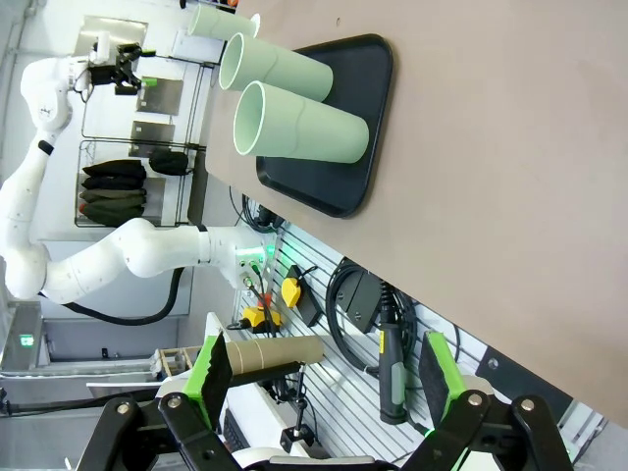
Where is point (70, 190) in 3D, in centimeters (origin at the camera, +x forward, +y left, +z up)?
(351.7, 292.7, 65.1)

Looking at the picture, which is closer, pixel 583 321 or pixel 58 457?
pixel 583 321

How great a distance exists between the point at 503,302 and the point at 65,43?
463.4 centimetres

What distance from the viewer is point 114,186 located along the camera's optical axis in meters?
3.48

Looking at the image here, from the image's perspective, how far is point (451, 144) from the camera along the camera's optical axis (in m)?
0.35

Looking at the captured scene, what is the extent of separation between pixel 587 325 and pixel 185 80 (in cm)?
440.2

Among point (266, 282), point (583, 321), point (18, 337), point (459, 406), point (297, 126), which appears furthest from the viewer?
point (18, 337)

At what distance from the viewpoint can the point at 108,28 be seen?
3049 millimetres

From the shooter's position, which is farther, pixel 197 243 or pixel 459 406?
pixel 197 243

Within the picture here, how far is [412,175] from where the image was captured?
39.5 centimetres

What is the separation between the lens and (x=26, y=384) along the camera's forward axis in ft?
8.30

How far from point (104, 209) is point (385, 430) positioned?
3.92 meters

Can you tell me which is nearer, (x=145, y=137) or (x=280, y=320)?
(x=280, y=320)

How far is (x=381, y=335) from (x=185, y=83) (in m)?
4.12

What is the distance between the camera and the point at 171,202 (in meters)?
4.09

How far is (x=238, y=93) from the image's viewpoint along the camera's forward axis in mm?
842

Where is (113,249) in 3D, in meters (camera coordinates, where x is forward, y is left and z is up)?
(0.805, 0.512, -0.011)

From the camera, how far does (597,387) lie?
0.21 m

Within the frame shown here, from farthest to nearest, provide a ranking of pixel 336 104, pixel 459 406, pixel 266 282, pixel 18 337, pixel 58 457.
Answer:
pixel 18 337 → pixel 58 457 → pixel 266 282 → pixel 336 104 → pixel 459 406

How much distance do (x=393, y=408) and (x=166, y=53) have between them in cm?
430.0

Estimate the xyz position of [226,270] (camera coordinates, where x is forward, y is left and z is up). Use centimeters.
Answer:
(96.1, 24.5, -6.9)

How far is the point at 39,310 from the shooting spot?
11.981 ft

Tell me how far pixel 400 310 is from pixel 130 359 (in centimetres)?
502.0
